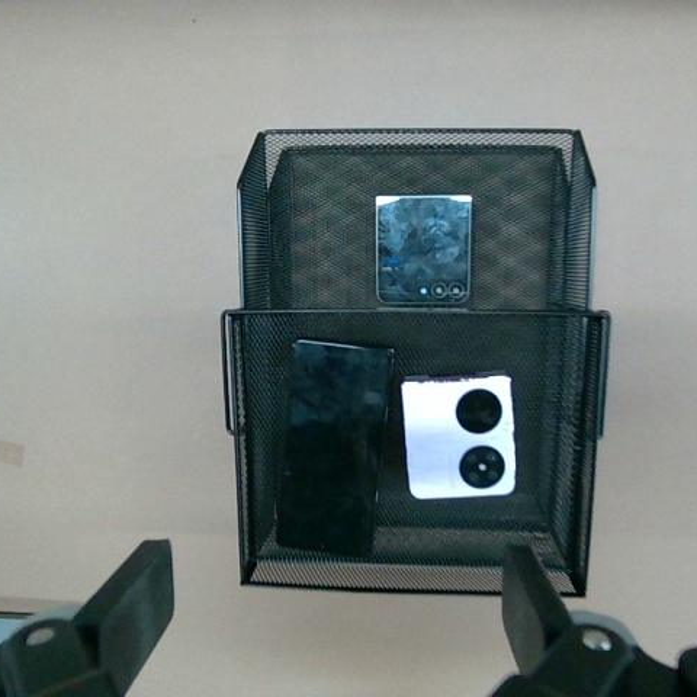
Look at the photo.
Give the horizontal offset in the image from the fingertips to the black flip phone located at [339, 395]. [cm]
left 1.6
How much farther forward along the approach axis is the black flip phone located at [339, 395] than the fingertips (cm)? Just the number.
23.3
